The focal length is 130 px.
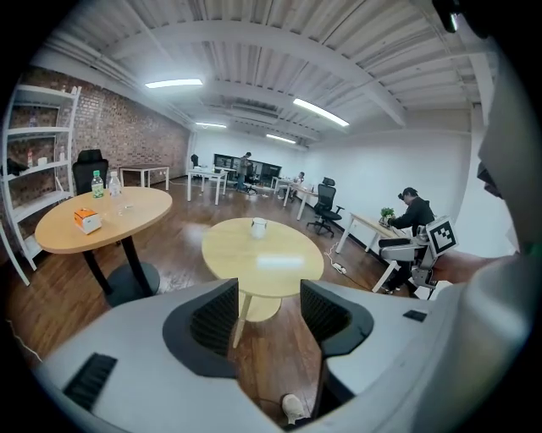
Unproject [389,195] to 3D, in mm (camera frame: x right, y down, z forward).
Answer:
(2309, -359, 1958)

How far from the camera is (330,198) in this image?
2833mm

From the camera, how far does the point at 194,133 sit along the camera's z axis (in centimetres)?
474.3

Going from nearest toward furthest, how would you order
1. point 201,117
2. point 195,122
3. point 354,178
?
point 354,178, point 195,122, point 201,117

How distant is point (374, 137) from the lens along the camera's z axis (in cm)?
215.3

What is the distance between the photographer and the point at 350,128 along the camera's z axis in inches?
112.42

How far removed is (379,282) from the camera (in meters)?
1.181

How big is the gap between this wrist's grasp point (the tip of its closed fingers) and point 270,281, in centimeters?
34.6

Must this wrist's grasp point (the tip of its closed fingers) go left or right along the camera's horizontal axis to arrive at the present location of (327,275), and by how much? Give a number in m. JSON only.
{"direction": "right", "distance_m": 0.725}

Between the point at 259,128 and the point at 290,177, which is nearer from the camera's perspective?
the point at 259,128

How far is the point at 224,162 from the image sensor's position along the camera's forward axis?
5.495 metres

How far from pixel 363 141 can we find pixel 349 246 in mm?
2555

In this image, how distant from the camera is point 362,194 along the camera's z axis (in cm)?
264.5

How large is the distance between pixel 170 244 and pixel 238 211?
5.577ft

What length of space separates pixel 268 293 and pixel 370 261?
2522mm

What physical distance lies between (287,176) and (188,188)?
4567 millimetres

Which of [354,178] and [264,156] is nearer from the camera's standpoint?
[354,178]

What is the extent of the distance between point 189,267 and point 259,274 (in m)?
1.116

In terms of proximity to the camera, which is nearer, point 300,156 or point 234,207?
point 234,207

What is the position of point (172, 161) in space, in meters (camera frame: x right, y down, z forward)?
(-3.929, -2.129, 4.164)

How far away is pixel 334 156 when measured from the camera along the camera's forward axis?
11.860ft

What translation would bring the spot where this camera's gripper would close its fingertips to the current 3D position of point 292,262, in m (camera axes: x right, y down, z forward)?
(0.086, 0.156, 0.416)

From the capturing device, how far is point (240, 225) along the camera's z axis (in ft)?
2.444

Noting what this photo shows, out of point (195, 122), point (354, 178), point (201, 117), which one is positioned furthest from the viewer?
point (201, 117)

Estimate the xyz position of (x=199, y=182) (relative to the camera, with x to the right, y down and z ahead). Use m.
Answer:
(-3.042, -1.368, 4.980)

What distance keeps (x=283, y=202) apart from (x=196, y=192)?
2927 millimetres

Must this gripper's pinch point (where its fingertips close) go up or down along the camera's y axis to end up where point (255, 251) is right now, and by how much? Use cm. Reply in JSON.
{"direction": "down", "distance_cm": 11.2}
